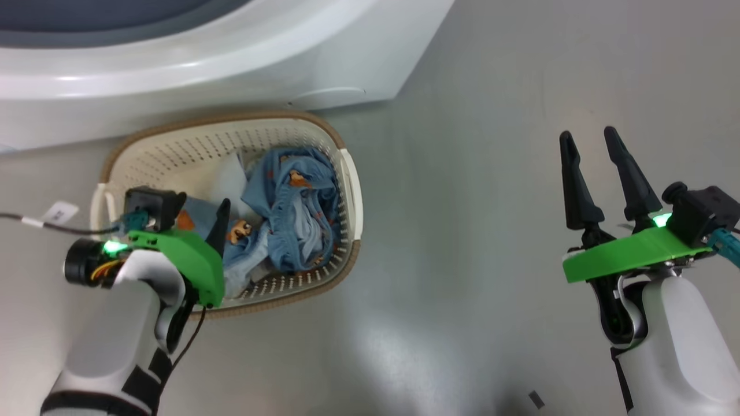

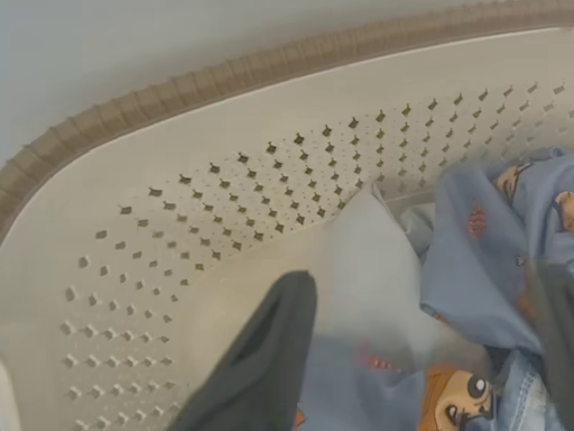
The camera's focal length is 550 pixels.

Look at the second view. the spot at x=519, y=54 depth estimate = 21cm
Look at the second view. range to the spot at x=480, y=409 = 22cm
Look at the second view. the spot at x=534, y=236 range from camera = 24cm
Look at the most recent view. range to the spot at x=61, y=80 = 19cm
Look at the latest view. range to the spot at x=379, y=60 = 21cm
